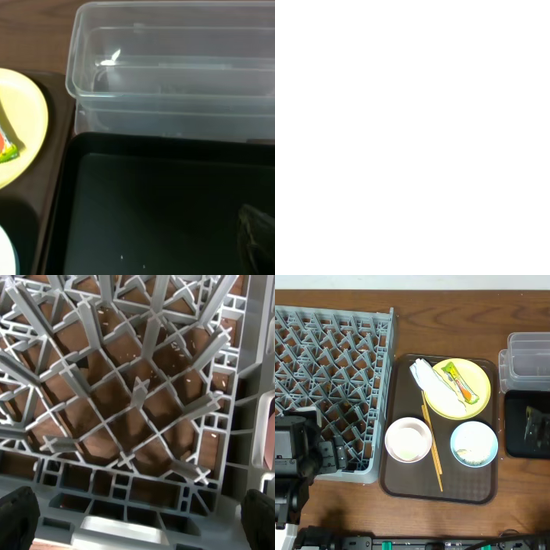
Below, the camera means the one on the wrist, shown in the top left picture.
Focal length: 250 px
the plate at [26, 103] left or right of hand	left
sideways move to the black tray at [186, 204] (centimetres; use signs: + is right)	9.0
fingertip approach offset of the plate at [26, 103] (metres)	0.259
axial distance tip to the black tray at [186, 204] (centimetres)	15.5
